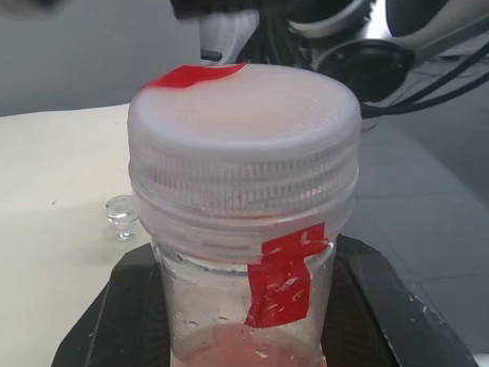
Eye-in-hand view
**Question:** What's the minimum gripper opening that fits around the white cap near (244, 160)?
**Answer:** Approx. 1.4 inches.

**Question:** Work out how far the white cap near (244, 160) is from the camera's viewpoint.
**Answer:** Approx. 2.2 inches.

